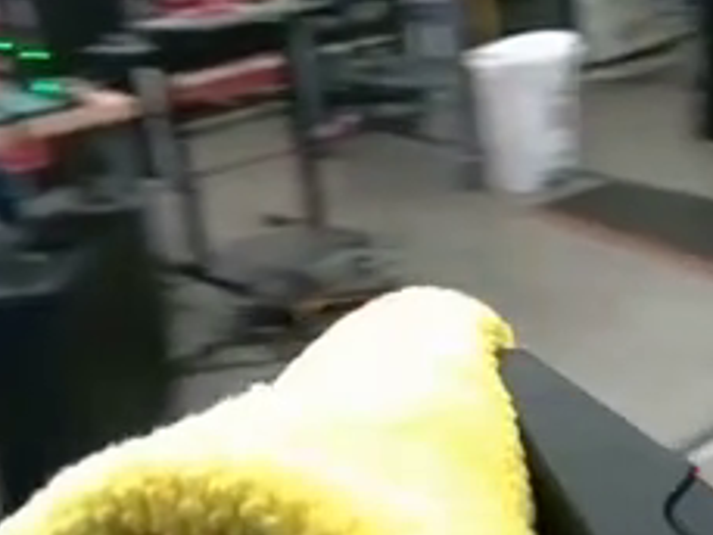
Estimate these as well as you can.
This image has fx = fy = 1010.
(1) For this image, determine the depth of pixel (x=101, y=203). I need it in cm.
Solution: ~285 centimeters.
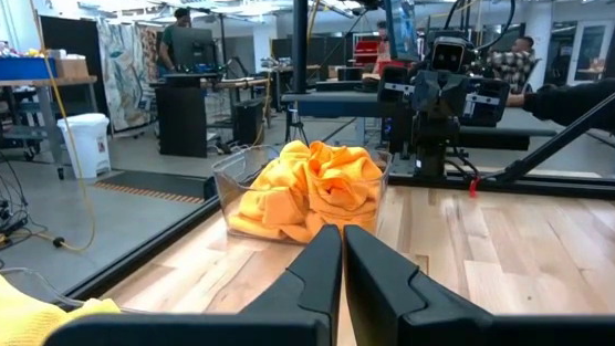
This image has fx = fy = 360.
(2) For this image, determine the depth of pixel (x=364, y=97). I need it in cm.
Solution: ~110 centimeters.
